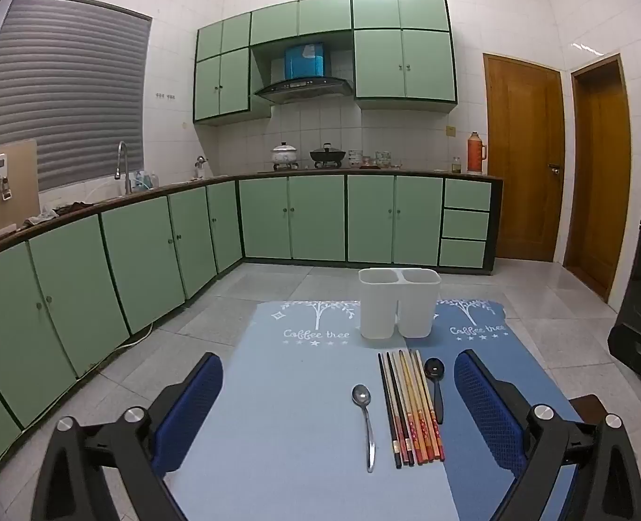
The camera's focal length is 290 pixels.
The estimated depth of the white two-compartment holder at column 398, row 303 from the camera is 51.5 cm.
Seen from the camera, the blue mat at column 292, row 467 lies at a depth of 27.9 cm.
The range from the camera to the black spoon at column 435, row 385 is 38.8 cm.
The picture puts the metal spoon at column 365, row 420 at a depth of 34.7 cm.
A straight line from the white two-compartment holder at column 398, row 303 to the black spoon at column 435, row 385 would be 17.3 cm long.
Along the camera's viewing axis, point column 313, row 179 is 215.0 cm out.
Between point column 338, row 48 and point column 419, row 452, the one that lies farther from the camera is point column 338, row 48.
